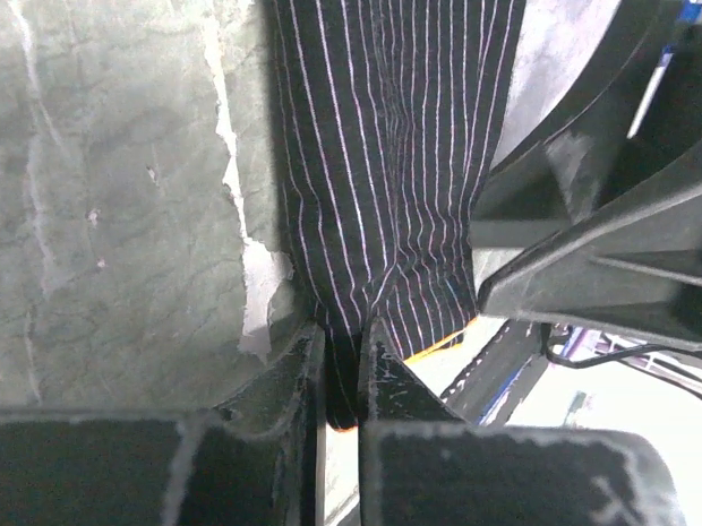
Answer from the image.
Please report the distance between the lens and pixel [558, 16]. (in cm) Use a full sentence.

The camera is separated from pixel [558, 16] by 22.8 centimetres.

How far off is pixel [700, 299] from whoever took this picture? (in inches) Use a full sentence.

Pixel [700, 299] sits 6.2 inches from the camera.

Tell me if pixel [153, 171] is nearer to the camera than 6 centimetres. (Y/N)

N

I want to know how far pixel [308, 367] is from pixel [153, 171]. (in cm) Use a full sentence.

Pixel [308, 367] and pixel [153, 171] sit about 5.0 centimetres from each other.

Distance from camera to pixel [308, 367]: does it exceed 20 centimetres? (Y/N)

N

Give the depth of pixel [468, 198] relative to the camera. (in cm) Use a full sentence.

From the lens, pixel [468, 198] is about 17.4 centimetres away.

